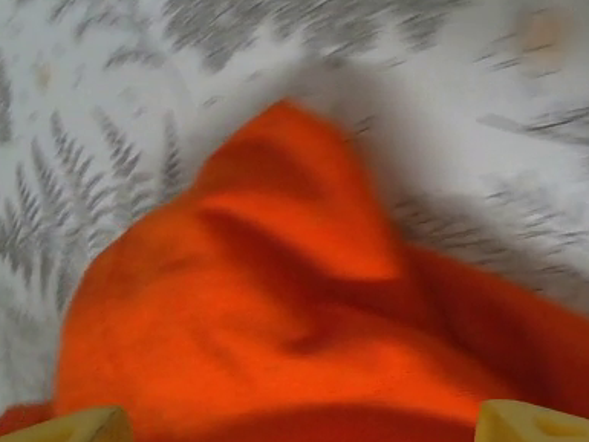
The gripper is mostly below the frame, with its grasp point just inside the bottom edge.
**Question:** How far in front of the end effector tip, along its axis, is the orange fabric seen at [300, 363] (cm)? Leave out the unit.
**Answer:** 4.5

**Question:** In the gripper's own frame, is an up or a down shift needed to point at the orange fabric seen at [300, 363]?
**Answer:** down

